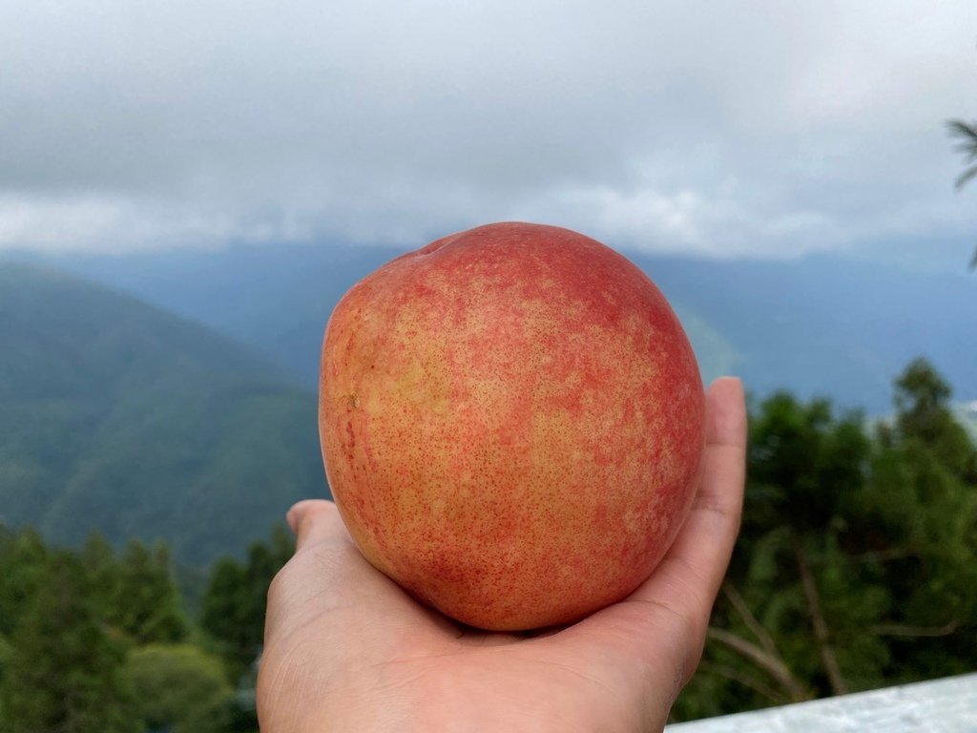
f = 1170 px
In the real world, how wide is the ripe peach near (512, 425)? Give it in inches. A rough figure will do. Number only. 4
